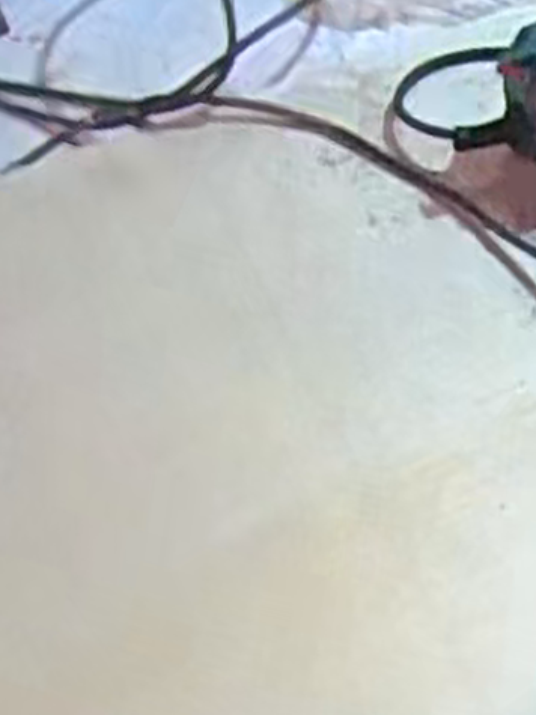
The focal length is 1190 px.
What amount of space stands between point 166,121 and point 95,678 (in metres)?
0.339

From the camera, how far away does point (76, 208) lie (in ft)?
2.188

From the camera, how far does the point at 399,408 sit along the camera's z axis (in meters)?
0.592

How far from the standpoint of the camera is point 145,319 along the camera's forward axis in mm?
633

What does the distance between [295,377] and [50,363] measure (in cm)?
12.4

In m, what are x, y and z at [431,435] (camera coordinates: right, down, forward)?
(0.080, 0.038, 0.582)

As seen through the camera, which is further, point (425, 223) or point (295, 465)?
point (425, 223)

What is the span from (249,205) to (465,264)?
0.123 metres

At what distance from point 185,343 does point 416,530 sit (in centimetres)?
15.8

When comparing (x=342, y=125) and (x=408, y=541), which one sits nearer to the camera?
(x=408, y=541)

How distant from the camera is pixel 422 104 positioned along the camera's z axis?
26.88 inches

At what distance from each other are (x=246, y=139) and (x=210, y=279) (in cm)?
9.8

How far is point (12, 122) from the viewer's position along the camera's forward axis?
0.738m

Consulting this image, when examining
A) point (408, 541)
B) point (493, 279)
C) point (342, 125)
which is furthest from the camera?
point (342, 125)

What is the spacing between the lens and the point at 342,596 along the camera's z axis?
53.9 centimetres

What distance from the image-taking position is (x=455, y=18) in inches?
30.28

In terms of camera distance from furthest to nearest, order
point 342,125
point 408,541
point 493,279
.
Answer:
point 342,125
point 493,279
point 408,541

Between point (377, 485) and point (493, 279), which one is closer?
point (377, 485)

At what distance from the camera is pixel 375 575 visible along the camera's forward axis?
1.784 ft

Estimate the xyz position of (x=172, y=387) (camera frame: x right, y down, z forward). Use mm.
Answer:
(-47, 16, 610)

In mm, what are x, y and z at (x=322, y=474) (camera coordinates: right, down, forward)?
(27, 57, 579)

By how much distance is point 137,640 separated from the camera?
0.526 meters

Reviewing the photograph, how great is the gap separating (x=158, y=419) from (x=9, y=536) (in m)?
0.093
